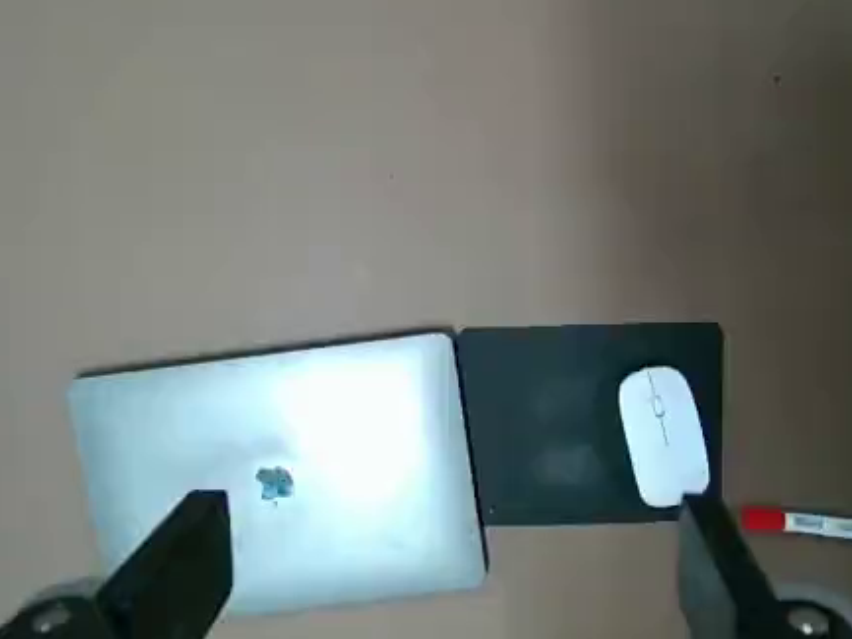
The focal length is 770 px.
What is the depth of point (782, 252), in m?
0.591
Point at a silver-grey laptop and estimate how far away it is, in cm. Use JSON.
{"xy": [333, 447], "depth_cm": 59.7}
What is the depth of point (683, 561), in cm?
13.5
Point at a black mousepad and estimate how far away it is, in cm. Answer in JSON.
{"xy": [540, 384], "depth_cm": 59.9}
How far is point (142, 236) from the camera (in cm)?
58.7
